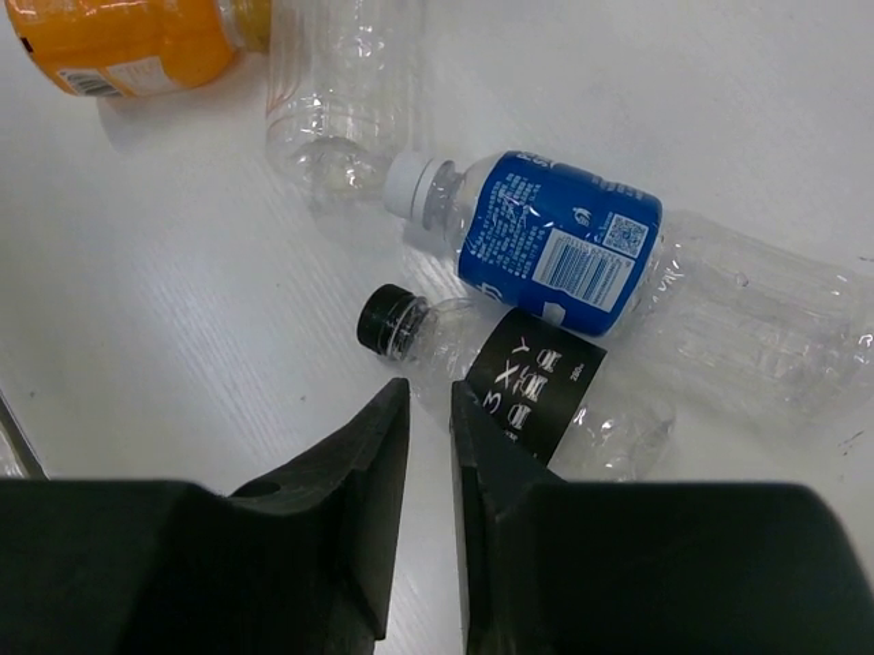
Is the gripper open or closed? Slightly open
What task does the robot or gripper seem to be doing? Probably picking up or sorting bottles
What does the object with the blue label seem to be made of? It seems to be made of clear plastic.
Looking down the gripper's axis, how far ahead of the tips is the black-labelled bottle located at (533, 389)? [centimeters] Approximately 2.9cm.
